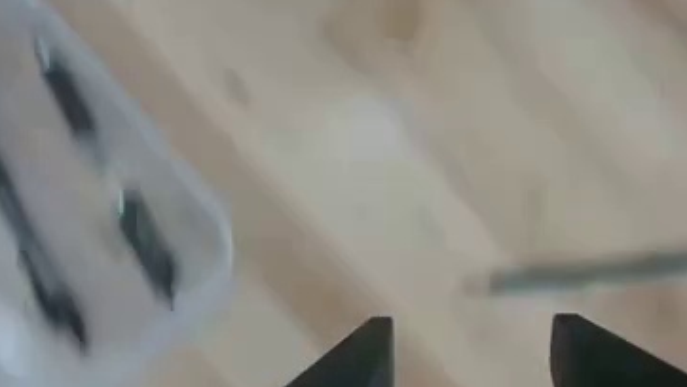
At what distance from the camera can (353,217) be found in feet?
1.08

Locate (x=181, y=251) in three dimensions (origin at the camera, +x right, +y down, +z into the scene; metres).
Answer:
(-0.081, 0.030, 0.322)

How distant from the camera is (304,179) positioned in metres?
0.33

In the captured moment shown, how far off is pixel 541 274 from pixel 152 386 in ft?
0.69

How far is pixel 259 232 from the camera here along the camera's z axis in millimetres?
325

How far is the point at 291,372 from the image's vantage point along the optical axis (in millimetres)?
318

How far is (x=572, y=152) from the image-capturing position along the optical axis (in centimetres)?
33.7

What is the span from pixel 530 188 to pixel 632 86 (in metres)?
0.09

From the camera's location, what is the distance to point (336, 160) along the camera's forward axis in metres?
0.33

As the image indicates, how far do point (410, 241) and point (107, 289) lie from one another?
0.507ft

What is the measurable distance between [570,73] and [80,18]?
261mm

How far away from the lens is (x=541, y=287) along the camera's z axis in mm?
328

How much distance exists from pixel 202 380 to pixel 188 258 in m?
0.06

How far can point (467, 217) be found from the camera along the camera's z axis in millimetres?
331

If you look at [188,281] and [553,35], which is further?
[553,35]

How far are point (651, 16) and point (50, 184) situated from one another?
13.39 inches

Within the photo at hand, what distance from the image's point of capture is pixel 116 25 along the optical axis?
0.33m

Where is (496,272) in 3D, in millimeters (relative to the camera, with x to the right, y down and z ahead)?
(84, 43, 328)

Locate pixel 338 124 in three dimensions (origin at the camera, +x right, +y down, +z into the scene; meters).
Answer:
(-0.001, -0.036, 0.333)
